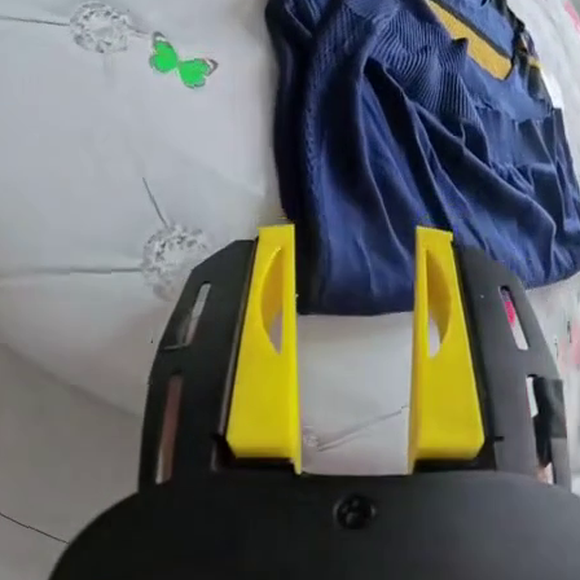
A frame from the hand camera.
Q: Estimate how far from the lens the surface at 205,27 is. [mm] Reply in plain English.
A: It's roughly 153 mm from the lens.
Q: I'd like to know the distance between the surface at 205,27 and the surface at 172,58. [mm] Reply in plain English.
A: It's about 29 mm.
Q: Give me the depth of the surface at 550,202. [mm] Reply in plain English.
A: Around 327 mm.
